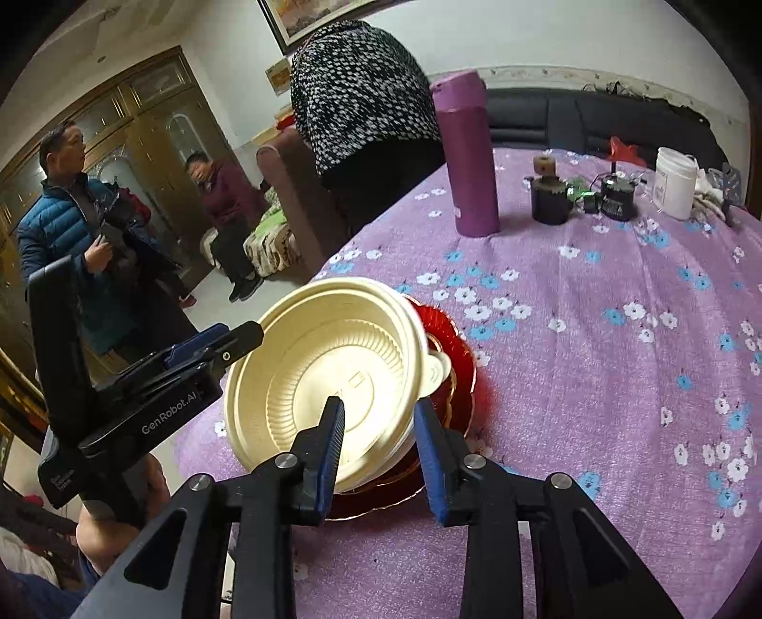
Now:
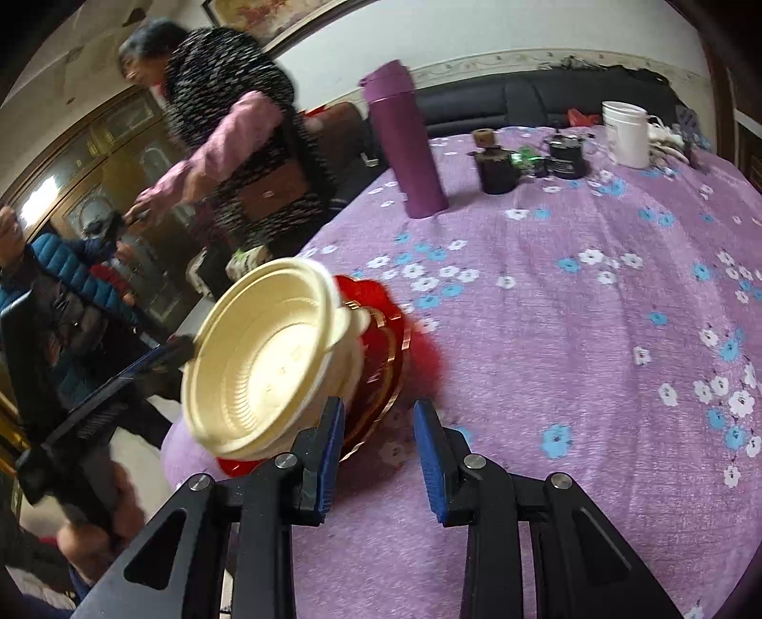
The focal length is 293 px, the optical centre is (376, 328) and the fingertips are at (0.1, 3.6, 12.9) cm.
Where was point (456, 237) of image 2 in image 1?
[509, 266]
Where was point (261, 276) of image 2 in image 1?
[324, 291]
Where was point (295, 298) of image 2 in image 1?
[359, 320]
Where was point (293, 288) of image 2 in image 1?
[361, 311]
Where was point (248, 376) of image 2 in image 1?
[295, 388]
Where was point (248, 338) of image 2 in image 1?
[300, 349]
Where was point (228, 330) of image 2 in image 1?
[280, 336]
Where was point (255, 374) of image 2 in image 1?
[303, 389]
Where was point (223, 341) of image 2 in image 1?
[273, 346]
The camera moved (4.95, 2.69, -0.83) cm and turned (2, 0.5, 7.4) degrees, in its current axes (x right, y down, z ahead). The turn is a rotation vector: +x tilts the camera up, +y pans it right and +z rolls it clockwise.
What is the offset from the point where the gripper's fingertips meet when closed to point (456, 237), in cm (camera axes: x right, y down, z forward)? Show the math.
In image 1: (509, 266)
Lens distortion: too large to triangulate
Depth ≈ 33.0 cm
Right of the camera ≈ 9.5 cm
Down from the camera ≈ -10.9 cm
Offset = (right, down, depth) - fingertips = (9.5, -10.9, 33.0) - (0.1, 3.6, 12.9) = (9.4, -14.5, 20.1) cm
Is that point where the fingertips would close? no
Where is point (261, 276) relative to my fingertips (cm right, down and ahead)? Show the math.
In image 1: (324, 291)
Lens distortion: too large to triangulate
Depth ≈ 22.4 cm
Right of the camera ≈ -9.4 cm
Down from the camera ≈ -4.2 cm
Offset = (right, down, depth) - fingertips = (-9.4, -4.2, 22.4) - (0.1, 3.6, 12.9) = (-9.5, -7.8, 9.5) cm
Is that point where the fingertips would close? no
